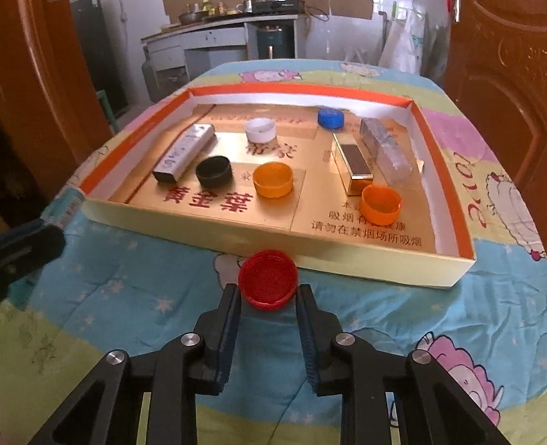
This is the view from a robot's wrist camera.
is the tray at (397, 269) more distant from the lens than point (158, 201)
No
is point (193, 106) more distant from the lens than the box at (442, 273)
Yes
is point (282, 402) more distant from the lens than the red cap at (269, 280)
No
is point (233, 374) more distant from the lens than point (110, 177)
No
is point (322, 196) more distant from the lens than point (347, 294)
Yes
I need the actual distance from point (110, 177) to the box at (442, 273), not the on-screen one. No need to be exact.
Roughly 28 cm
